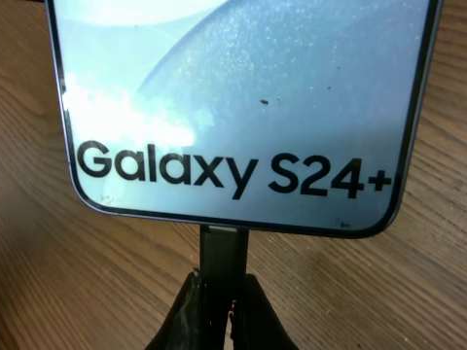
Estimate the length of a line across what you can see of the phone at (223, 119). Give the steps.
Actual size ≈ 7.4 cm
Edges: (62, 119), (417, 119)
Size in pixels = 417 − 62 = 355 px
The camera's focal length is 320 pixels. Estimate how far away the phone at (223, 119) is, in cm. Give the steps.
Distance from the camera = focal length × actual size ÷ size in pixels = 320 × 7.4 ÷ 355 = 6.7 cm
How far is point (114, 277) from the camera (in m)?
0.261
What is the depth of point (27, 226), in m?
0.317
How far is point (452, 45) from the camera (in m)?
0.190
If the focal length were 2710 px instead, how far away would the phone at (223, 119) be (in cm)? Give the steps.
Distance from the camera = focal length × actual size ÷ size in pixels = 2710 × 7.4 ÷ 355 = 56.5 cm
